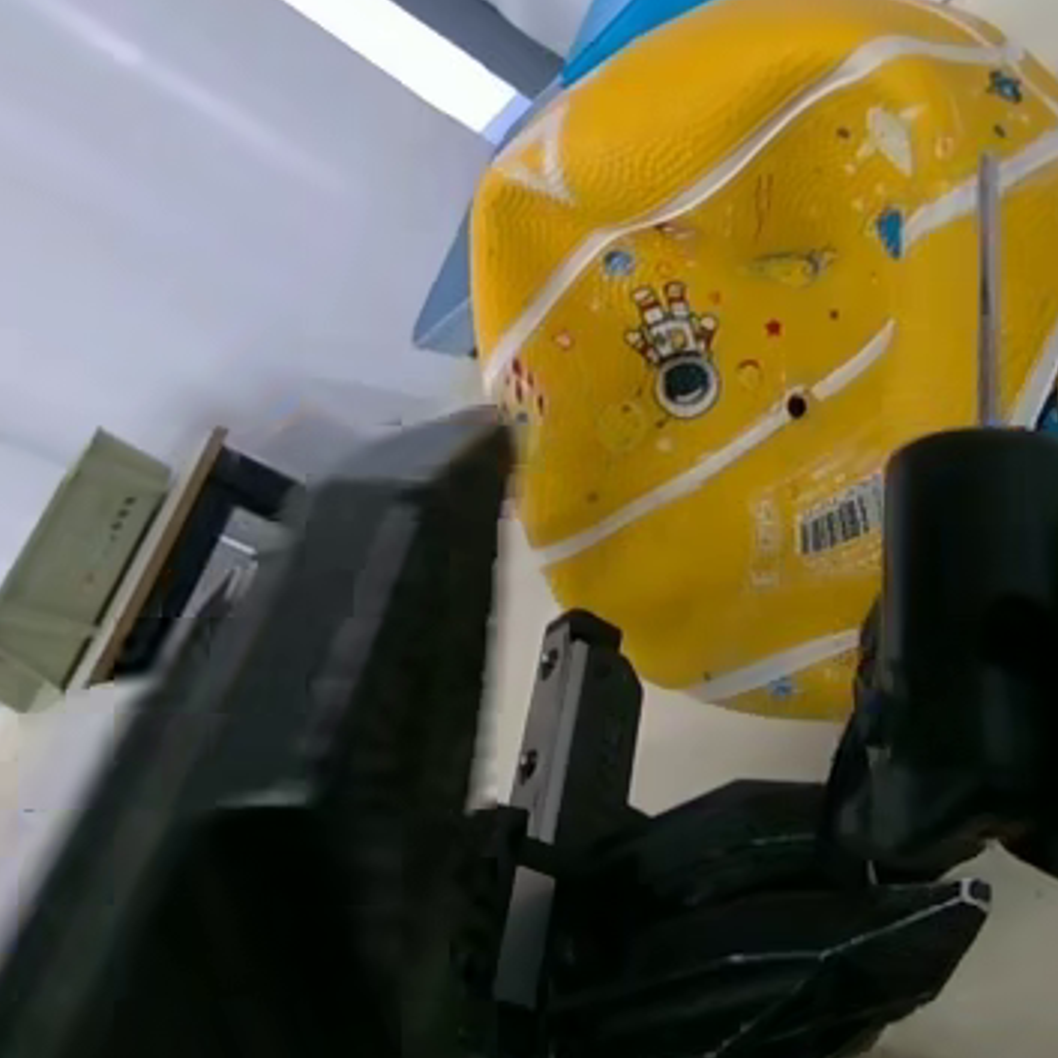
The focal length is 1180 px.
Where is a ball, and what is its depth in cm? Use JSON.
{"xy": [810, 322], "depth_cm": 27.6}
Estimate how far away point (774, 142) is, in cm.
24.3
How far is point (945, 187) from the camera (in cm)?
21.4
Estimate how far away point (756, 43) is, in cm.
23.9
